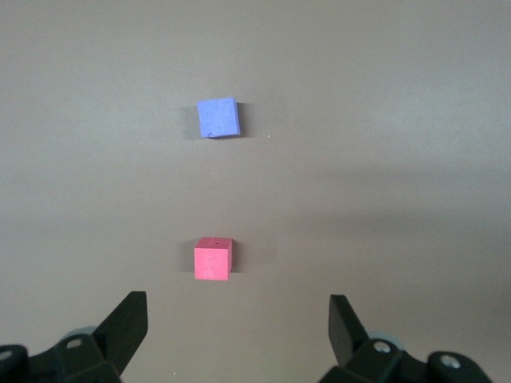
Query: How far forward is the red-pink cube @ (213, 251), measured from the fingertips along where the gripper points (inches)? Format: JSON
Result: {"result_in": 14.8}
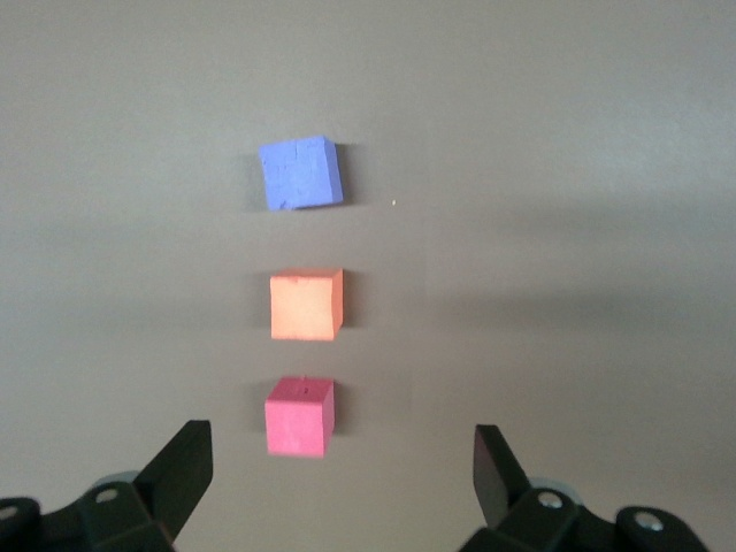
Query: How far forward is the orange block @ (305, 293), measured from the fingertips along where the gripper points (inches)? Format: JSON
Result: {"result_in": 10.2}
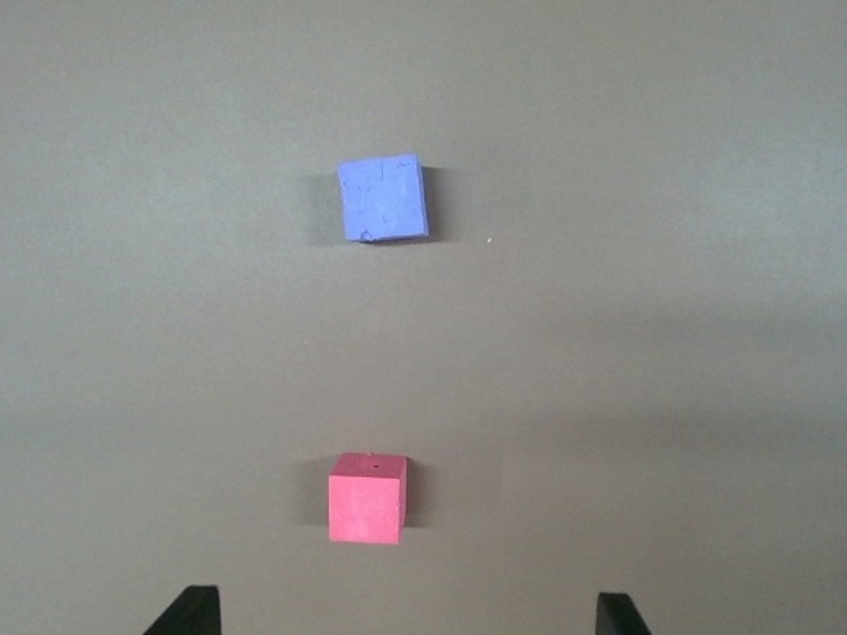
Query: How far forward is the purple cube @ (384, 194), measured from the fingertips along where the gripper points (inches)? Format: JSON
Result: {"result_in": 13.2}
